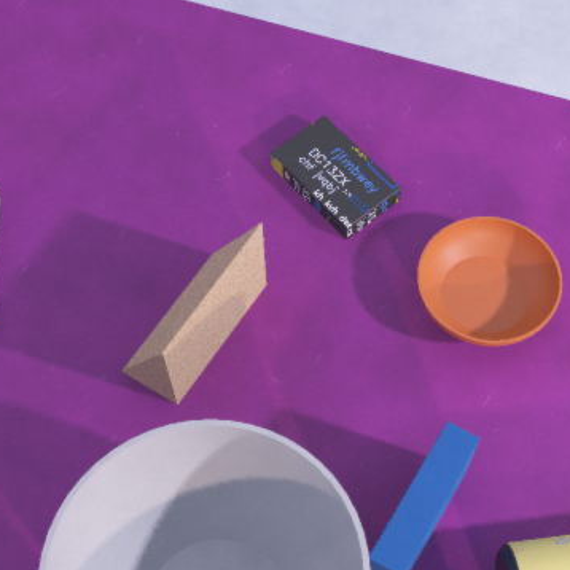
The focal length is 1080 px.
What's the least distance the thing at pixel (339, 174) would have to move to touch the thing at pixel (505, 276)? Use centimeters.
roughly 5 cm
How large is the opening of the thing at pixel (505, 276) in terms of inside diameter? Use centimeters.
roughly 9 cm
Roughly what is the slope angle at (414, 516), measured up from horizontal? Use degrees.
roughly 0°
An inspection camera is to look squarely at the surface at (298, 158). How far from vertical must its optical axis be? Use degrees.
roughly 0°
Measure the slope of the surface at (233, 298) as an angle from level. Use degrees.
roughly 90°
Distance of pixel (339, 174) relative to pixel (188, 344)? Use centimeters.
roughly 19 cm
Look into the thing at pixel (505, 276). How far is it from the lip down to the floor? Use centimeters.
roughly 2 cm
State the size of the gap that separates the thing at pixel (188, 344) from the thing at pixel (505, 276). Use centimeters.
roughly 10 cm
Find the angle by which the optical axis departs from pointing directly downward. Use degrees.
roughly 29°
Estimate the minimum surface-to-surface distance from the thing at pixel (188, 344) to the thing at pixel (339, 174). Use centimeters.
roughly 7 cm
